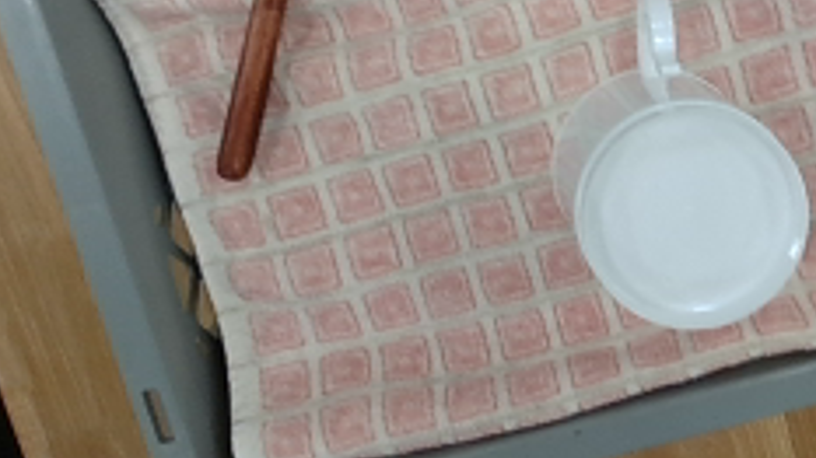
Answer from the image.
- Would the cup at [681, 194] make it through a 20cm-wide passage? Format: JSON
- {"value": true}
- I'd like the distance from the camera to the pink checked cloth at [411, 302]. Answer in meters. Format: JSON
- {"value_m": 0.394}
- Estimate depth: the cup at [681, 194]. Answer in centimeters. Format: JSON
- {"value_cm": 30.9}
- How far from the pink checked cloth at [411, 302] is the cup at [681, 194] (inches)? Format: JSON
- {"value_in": 5.2}
